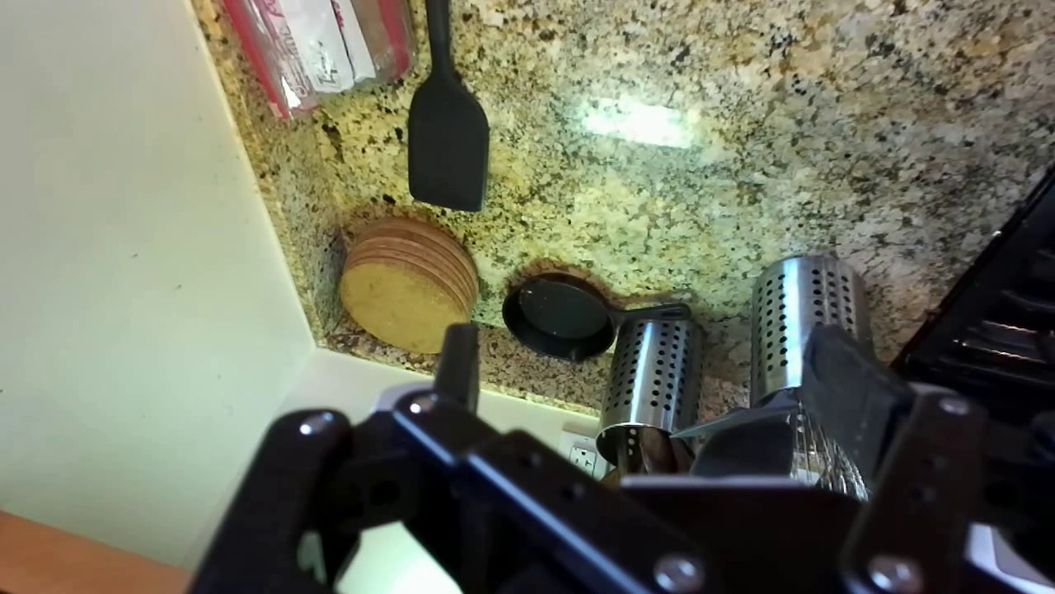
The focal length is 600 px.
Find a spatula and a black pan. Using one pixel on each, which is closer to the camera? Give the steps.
Spatula: at (448, 130), depth ≈ 66.6 cm
Black pan: at (562, 318), depth ≈ 84.1 cm
Depths: 66.6 < 84.1
Answer: spatula
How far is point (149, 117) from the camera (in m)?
0.517
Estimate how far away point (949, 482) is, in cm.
8.8
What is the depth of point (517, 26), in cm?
57.2
